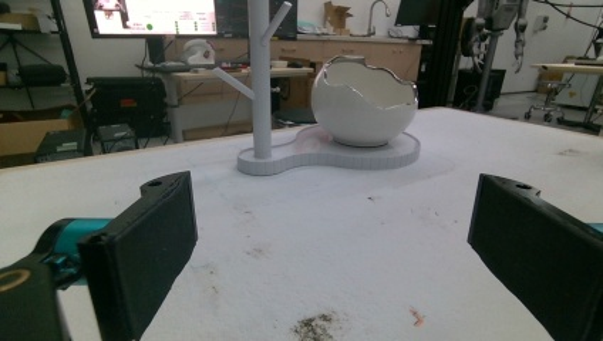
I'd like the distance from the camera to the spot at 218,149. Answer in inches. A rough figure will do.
16 in from the camera.
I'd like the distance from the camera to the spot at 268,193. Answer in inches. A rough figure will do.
12 in from the camera.
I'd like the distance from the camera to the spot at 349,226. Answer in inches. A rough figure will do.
10 in from the camera.
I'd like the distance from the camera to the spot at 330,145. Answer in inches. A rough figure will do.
16 in from the camera.
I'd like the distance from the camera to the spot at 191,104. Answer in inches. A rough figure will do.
76 in from the camera.
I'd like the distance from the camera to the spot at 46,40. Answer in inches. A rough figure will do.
96 in from the camera.
